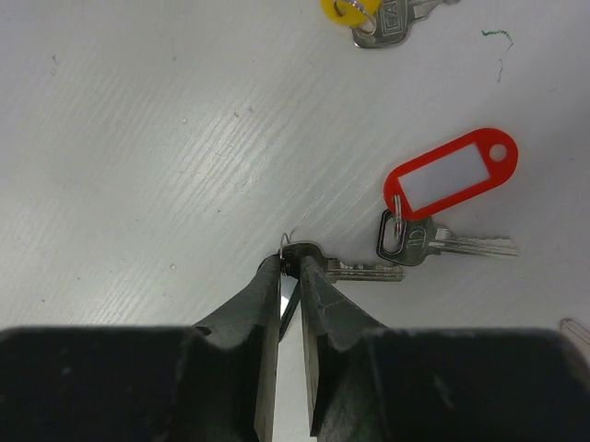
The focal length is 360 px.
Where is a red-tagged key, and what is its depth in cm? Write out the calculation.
Position in the image: (477, 161)
Endpoints: (438, 147), (463, 200)
Span in the image = √((463 - 438)² + (200 - 147)²) = 59 px
Actual span ≈ 2.2 cm
Distance from the camera = focal length · actual span / span in the image = 360 · 2.2 / 59 = 13.4 cm
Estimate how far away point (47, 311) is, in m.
0.19
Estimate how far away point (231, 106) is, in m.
0.14
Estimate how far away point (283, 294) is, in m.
0.16
